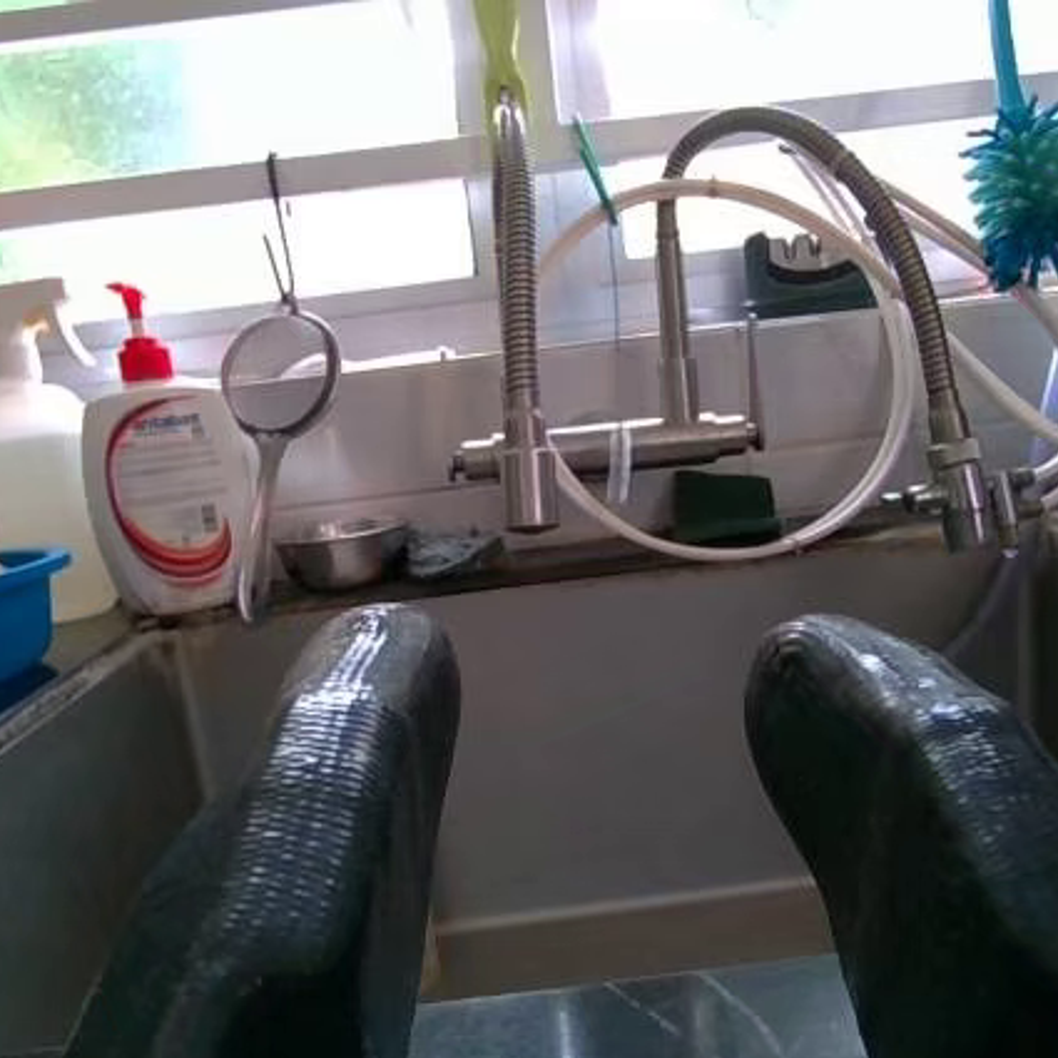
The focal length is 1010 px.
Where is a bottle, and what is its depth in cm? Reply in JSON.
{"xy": [168, 454], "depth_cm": 56.8}
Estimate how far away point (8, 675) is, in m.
0.47
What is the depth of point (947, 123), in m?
0.61
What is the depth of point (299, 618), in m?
0.58
